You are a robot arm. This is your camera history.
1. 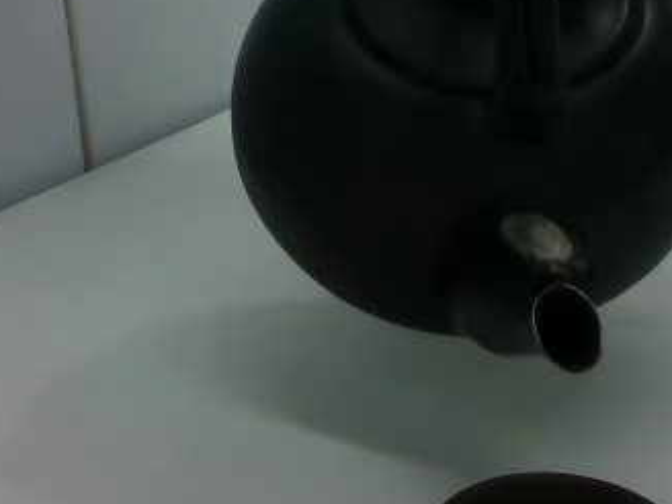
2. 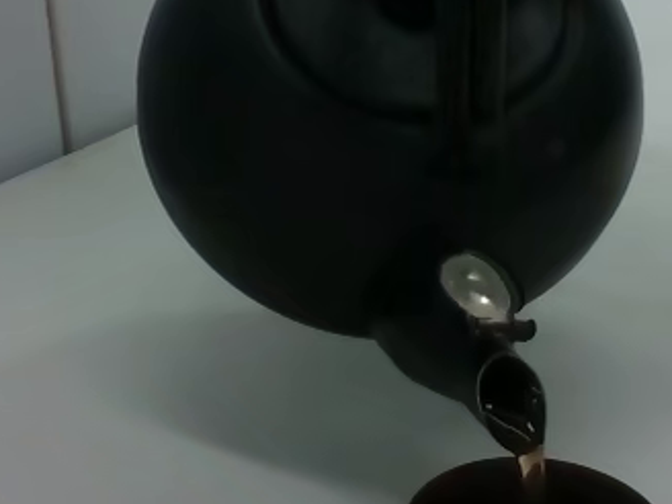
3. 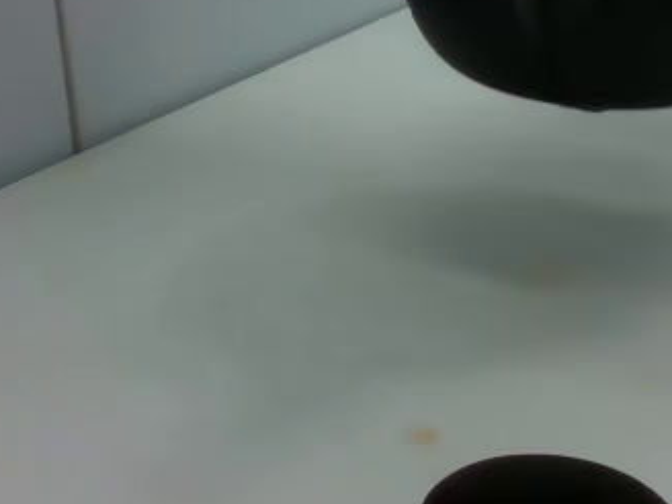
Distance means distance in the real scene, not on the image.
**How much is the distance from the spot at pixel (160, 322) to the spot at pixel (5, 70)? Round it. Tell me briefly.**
roughly 17 centimetres

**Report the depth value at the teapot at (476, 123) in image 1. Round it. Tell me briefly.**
Approximately 26 centimetres.

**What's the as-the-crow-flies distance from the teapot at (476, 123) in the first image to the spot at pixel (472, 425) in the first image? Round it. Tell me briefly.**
About 11 centimetres, straight-line.

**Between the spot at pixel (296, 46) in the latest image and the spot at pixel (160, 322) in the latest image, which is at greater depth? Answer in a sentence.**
The spot at pixel (296, 46) in the latest image is the farther one.

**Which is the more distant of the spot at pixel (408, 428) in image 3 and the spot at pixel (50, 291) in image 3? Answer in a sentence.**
The farther one is the spot at pixel (50, 291) in image 3.

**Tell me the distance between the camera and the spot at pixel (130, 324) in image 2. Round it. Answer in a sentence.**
It's about 39 centimetres away.

